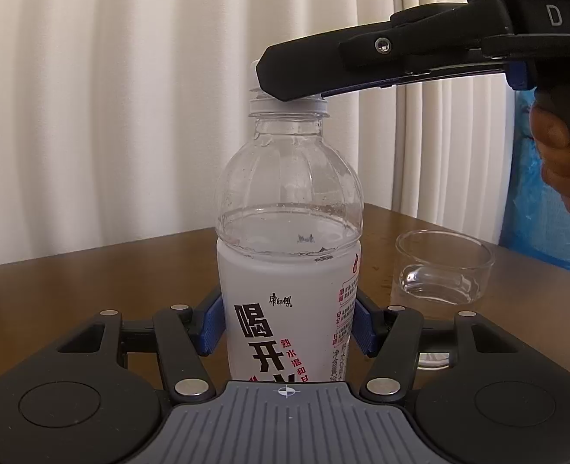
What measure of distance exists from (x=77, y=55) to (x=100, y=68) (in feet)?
0.15

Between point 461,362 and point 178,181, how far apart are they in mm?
502

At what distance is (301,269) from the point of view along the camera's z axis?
104 millimetres

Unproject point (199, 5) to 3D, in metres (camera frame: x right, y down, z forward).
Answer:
(-0.138, -0.362, 0.421)

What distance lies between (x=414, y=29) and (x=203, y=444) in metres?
0.10

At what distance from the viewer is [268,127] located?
0.349ft

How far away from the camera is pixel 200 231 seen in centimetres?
51.0

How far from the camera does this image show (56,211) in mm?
376

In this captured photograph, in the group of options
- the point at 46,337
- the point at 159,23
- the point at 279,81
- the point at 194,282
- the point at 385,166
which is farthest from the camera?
the point at 385,166

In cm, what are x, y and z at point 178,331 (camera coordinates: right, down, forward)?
(-3.0, 2.8, 8.7)

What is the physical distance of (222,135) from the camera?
1.687ft

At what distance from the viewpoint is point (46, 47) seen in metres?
0.30

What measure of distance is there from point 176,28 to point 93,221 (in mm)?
329

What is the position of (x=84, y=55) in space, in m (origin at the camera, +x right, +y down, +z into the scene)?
(-0.295, -0.256, 0.360)

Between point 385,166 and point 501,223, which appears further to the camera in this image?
point 501,223

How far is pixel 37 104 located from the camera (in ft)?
1.06

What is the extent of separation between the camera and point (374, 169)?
0.70 m

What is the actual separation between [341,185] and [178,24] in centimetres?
47.3

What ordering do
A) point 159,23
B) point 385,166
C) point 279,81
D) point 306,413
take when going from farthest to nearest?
point 385,166, point 159,23, point 279,81, point 306,413

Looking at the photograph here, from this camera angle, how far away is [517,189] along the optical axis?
41.57 inches

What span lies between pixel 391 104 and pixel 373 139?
3.79 inches

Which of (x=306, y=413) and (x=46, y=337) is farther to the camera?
(x=46, y=337)

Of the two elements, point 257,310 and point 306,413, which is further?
point 257,310
